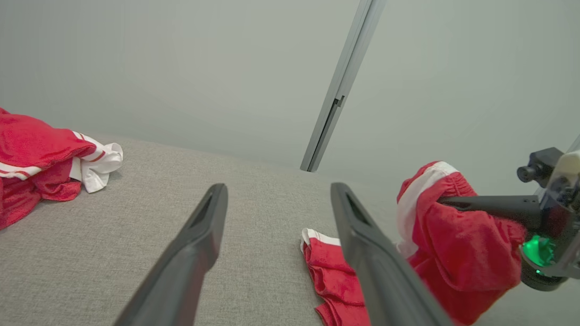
Q: In this photo, does the spot at pixel x=16, y=286 lie less than 31 centimeters from the point the shot was taken from? Return a boolean.
A: True
Q: Could you estimate how far the spot at pixel x=296, y=102 is from the camera, in cm?
A: 73.0 centimeters.
Q: Check whether the distance from the camera to the spot at pixel x=85, y=122 exceeds 30 centimeters. Return a boolean.
A: True
